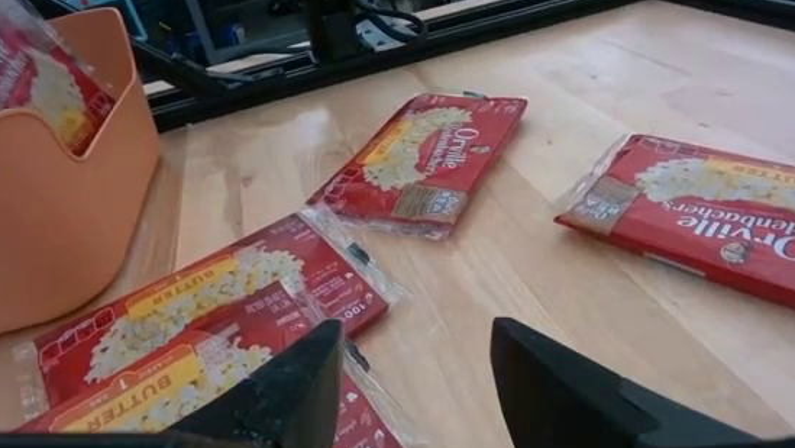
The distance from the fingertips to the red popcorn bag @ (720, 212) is 21 cm.
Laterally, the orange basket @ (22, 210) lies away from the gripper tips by 18 cm left.
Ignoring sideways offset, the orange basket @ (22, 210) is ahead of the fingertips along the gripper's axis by 13 cm.
